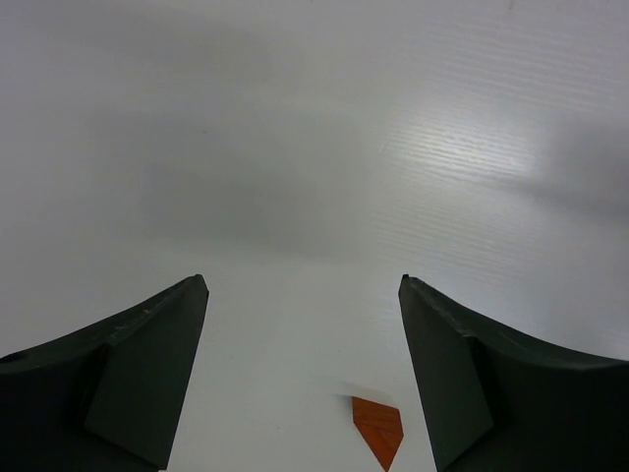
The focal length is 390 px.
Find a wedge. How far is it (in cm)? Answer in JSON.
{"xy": [378, 430], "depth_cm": 29.8}
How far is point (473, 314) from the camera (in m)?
0.101
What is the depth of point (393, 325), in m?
0.300
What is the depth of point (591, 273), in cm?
27.7
